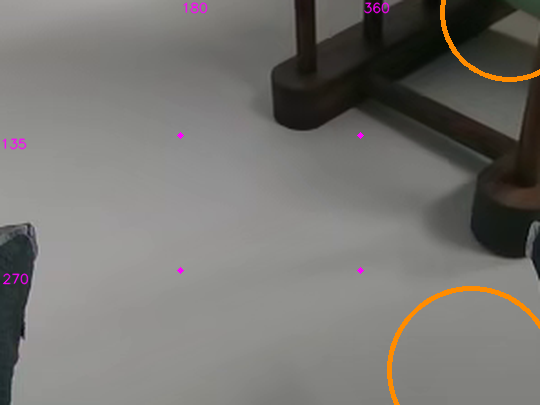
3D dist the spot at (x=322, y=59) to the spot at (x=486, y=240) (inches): 3.9
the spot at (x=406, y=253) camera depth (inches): 8.6
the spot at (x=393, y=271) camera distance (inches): 8.4
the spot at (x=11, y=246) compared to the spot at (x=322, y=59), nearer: spot at (x=11, y=246)
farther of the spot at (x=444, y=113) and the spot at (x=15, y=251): spot at (x=444, y=113)
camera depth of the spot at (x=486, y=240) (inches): 8.6
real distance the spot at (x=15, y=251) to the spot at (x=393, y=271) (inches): 5.5
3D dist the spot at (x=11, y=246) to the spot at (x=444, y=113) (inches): 7.5
